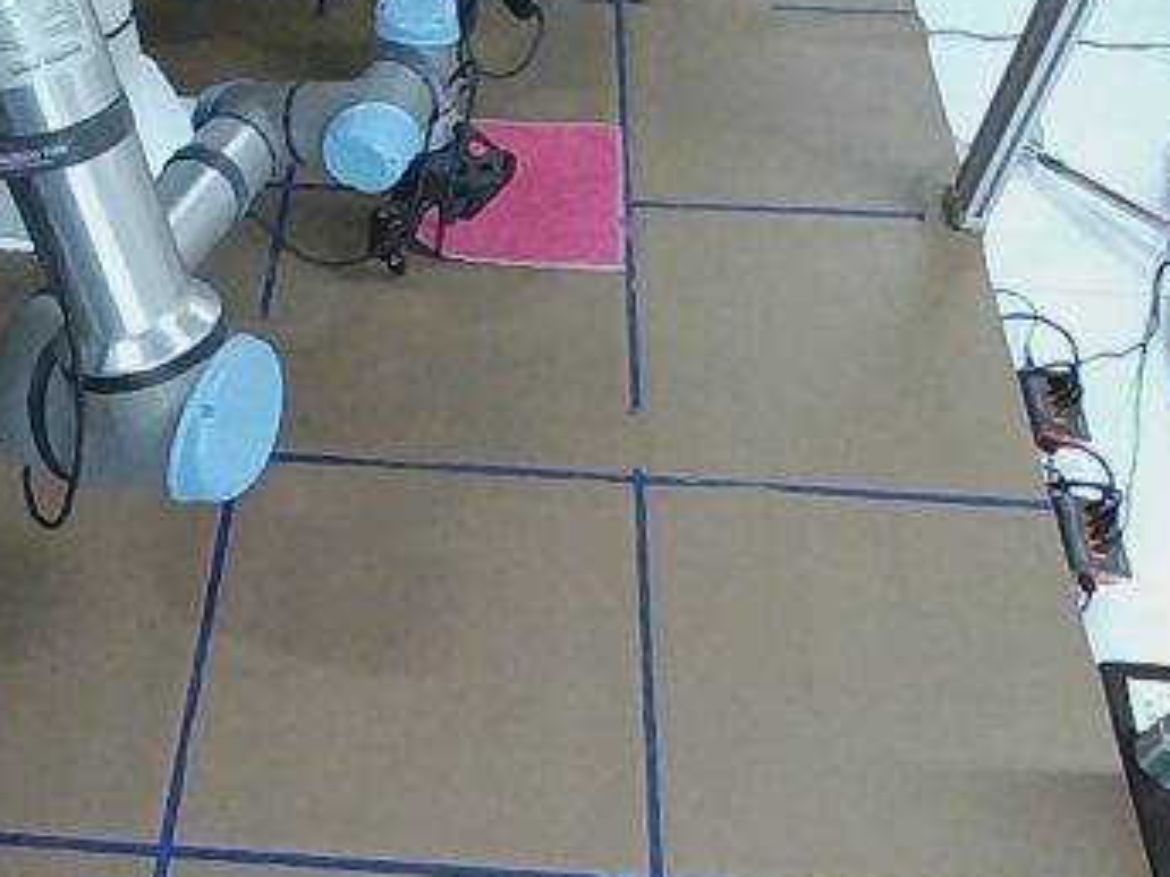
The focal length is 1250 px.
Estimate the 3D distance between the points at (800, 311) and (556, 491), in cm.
37.3
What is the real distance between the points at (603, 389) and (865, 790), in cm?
47.4
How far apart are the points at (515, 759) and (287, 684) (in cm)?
21.1
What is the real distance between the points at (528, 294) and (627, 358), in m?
0.138
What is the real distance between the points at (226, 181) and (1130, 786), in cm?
92.9
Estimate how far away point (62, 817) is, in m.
1.036
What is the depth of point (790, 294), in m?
1.388
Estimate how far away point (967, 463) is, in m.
1.242
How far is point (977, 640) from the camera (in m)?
1.130
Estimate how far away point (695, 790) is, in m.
1.053
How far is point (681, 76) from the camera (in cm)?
159.7
